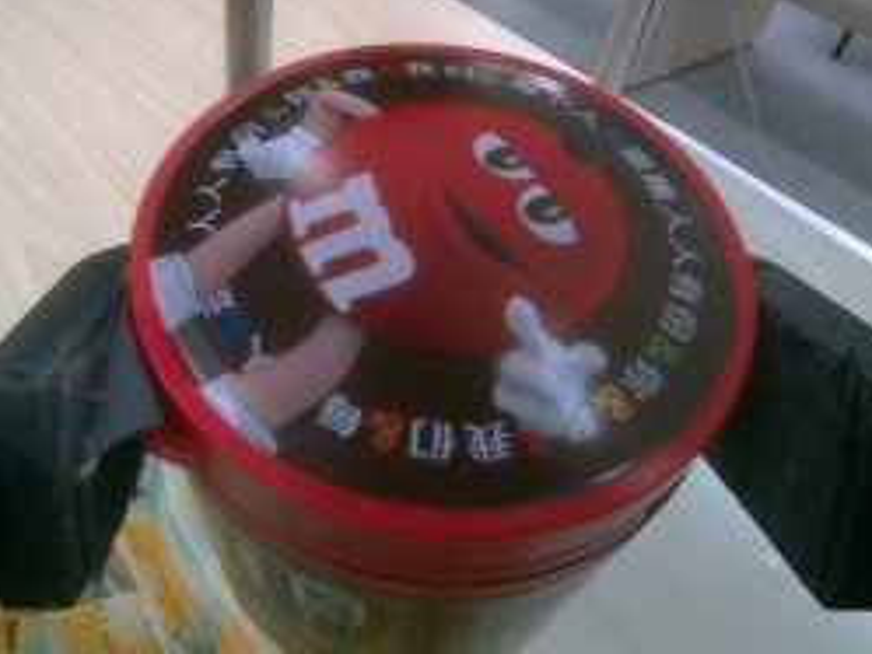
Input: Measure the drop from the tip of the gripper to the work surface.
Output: I'd estimate 157 mm.
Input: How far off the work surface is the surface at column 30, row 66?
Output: It's 0 mm up.
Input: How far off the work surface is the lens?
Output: It's 236 mm up.
